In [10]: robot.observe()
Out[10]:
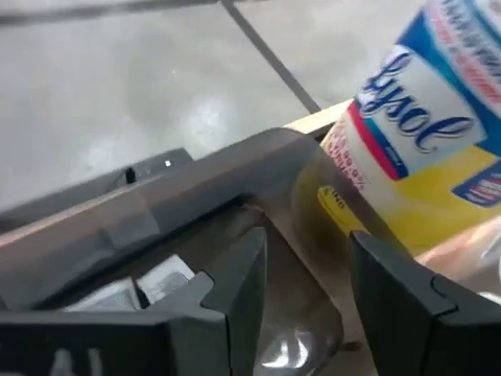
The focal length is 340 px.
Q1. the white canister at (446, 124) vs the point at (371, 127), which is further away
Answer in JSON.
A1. {"estimate": "point at (371, 127)"}

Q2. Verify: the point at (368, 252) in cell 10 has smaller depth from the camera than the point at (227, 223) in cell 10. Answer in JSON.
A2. {"estimate": true}

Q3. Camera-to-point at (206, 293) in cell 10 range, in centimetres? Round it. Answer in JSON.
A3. {"estimate_cm": 7}

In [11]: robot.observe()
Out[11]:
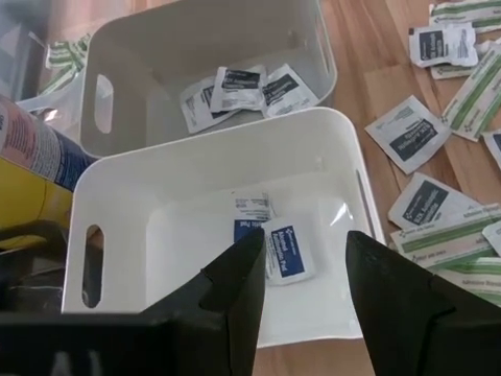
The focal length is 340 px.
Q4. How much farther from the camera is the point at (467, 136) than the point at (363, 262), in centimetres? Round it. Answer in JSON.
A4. {"estimate_cm": 17}

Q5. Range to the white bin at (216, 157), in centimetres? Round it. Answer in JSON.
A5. {"estimate_cm": 25}

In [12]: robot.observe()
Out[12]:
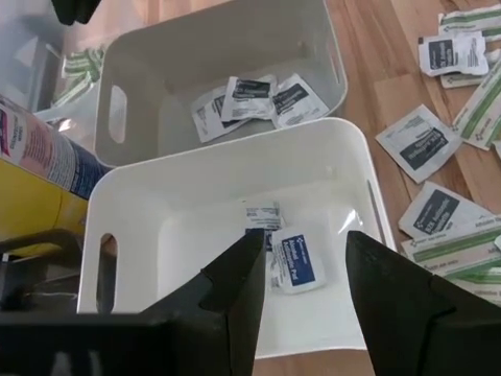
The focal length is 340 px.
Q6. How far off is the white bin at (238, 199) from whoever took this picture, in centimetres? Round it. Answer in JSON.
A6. {"estimate_cm": 30}

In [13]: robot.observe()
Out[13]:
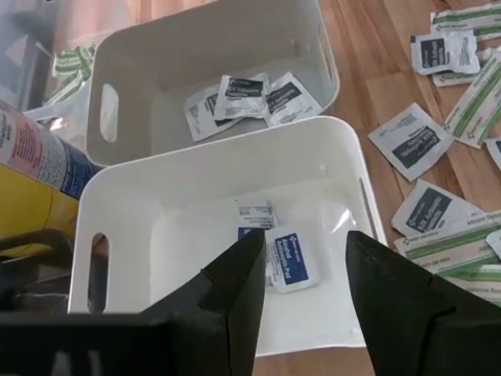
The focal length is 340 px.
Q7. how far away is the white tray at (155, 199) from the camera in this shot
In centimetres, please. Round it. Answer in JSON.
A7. {"estimate_cm": 29}

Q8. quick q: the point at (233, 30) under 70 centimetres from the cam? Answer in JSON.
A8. {"estimate": true}

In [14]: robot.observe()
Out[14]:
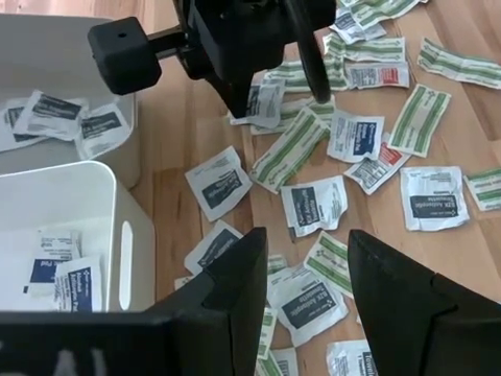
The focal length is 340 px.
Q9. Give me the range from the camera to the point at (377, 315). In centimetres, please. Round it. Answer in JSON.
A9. {"estimate_cm": 8}

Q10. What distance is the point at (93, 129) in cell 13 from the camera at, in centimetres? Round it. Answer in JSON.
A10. {"estimate_cm": 28}

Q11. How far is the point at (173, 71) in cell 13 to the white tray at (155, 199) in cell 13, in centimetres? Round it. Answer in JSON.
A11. {"estimate_cm": 14}

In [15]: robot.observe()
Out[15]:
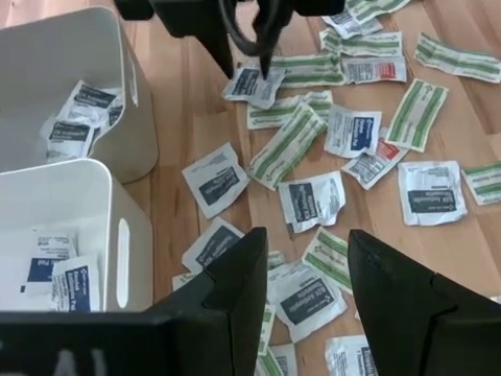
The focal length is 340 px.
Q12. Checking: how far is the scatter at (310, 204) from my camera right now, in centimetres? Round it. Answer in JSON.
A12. {"estimate_cm": 28}

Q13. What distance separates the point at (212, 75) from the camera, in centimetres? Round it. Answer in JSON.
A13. {"estimate_cm": 36}

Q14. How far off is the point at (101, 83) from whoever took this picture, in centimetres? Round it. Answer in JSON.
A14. {"estimate_cm": 36}

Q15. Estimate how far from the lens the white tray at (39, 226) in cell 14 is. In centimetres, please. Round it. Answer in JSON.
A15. {"estimate_cm": 31}

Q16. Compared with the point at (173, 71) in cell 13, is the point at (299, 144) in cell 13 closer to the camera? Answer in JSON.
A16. {"estimate": true}

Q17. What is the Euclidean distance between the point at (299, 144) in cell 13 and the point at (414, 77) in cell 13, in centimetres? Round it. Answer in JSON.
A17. {"estimate_cm": 15}

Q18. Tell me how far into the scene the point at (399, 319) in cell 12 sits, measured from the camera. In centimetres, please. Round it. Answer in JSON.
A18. {"estimate_cm": 7}

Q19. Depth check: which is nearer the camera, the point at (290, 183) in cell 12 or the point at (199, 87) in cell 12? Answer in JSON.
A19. {"estimate": "point at (290, 183) in cell 12"}

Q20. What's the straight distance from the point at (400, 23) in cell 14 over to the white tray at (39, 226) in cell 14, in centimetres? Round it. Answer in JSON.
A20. {"estimate_cm": 41}

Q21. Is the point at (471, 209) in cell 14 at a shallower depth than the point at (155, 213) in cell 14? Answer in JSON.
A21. {"estimate": true}

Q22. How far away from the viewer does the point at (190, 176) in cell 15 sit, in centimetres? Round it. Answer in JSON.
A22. {"estimate_cm": 31}

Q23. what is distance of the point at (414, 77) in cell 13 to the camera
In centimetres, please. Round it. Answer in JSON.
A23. {"estimate_cm": 30}

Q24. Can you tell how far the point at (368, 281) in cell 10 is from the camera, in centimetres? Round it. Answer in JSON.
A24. {"estimate_cm": 8}

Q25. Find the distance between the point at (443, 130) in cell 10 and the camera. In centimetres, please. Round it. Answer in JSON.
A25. {"estimate_cm": 13}

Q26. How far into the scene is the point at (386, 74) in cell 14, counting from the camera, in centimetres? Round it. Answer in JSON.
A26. {"estimate_cm": 33}

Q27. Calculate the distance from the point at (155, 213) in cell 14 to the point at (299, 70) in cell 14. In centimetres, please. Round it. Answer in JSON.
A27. {"estimate_cm": 20}

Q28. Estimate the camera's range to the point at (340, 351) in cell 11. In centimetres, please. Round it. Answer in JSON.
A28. {"estimate_cm": 23}

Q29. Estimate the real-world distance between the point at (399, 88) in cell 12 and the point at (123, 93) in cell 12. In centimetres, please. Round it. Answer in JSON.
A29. {"estimate_cm": 25}

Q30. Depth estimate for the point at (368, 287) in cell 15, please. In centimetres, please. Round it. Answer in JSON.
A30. {"estimate_cm": 8}

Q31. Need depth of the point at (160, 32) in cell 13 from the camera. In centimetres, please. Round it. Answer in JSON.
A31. {"estimate_cm": 31}

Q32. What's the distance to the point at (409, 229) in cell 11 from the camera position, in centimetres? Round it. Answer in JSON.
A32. {"estimate_cm": 24}

